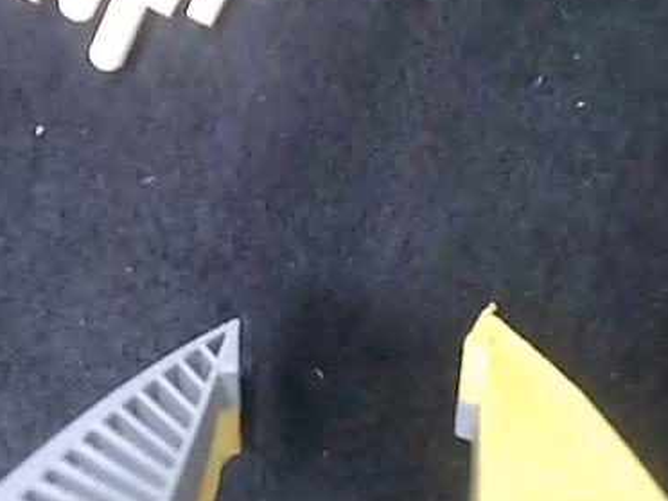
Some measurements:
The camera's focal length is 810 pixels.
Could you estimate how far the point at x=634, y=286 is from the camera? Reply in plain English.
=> Relative to the camera, the point at x=634, y=286 sits at a depth of 0.128 m.
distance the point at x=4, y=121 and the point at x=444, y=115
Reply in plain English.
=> The point at x=4, y=121 and the point at x=444, y=115 are 0.073 m apart.
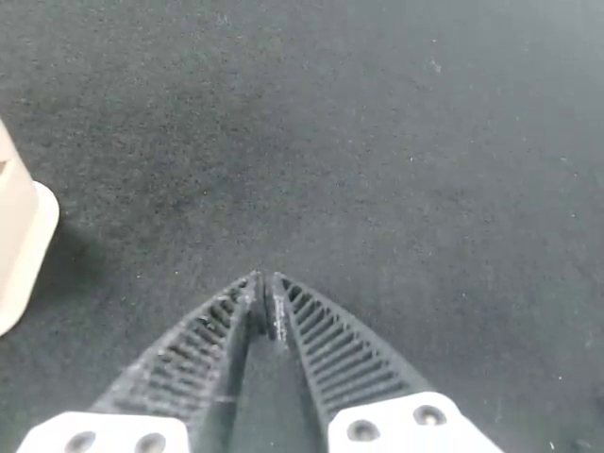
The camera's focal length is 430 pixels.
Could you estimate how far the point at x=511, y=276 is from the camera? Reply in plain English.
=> Relative to the camera, the point at x=511, y=276 sits at a depth of 0.222 m.
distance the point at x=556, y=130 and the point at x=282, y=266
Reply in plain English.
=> The point at x=556, y=130 and the point at x=282, y=266 are 0.213 m apart.
